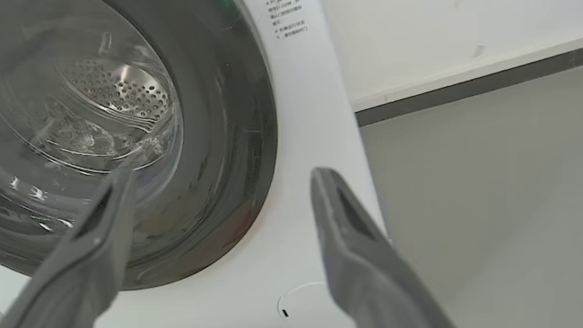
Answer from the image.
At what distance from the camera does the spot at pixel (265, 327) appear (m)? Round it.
0.66 m from the camera.

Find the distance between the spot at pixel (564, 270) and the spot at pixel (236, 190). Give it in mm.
Best guess: 519 mm.

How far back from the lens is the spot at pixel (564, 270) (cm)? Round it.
Roughly 70 cm from the viewpoint.

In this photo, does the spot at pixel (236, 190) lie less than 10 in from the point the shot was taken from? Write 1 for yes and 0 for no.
0

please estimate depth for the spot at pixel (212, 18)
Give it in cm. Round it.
35 cm, roughly.

